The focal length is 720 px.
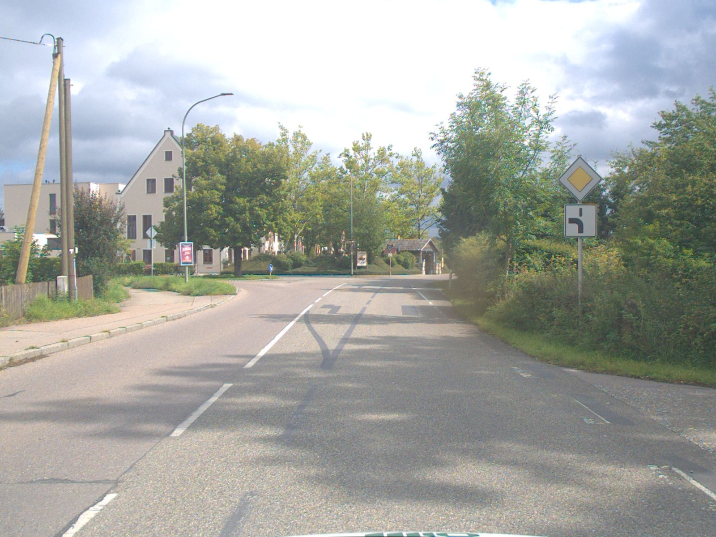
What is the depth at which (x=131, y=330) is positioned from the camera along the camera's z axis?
51.7 feet

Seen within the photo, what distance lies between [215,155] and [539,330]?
44.6 metres

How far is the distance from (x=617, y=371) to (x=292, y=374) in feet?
15.8

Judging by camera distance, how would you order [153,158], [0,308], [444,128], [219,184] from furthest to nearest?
[153,158] → [219,184] → [444,128] → [0,308]

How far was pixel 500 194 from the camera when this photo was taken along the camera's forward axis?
715 inches

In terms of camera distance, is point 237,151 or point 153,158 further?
point 153,158

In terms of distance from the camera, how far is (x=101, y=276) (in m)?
32.5

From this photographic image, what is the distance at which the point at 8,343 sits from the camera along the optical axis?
12.8 meters

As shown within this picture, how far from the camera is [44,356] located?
11.7 m

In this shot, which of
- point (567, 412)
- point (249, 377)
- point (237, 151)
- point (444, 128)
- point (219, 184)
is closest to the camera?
point (567, 412)

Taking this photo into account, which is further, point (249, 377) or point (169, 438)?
point (249, 377)

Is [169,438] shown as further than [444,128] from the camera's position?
No

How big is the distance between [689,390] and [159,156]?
72.2 m

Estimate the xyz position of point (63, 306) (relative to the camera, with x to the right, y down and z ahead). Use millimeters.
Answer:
(-8093, 1002, 20197)

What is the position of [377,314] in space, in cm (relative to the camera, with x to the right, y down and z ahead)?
(59, 135, 2232)

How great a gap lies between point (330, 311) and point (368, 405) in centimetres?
1568

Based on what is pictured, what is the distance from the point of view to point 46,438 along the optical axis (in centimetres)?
640

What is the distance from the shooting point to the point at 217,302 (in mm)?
28322

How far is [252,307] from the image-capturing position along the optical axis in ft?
83.5

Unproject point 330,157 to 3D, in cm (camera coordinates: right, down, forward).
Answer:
(-294, -1112, 7576)

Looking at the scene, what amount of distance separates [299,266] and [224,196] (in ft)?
47.9

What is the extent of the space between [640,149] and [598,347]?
13.8m

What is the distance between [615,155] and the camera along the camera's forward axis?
24.8 meters
